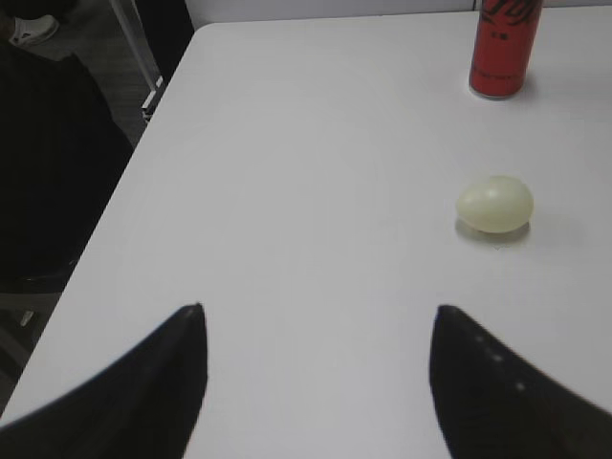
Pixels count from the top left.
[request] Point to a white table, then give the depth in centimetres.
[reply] column 287, row 144, 48 centimeters
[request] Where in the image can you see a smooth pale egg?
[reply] column 494, row 203
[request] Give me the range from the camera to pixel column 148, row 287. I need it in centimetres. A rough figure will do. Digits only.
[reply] 39
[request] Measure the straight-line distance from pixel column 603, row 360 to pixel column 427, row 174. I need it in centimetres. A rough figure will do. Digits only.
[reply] 20
